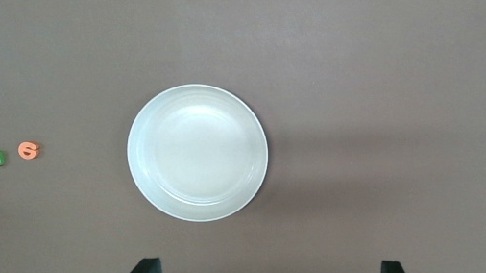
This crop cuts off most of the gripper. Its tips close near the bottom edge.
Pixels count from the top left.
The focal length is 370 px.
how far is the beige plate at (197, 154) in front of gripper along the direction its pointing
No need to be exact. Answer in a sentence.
Looking down the gripper's axis, the fingertips are behind the beige plate at (197, 154) by 38cm.
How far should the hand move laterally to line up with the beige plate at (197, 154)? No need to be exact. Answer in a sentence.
The lateral offset of the beige plate at (197, 154) from the gripper fingertips is 13cm to the left.
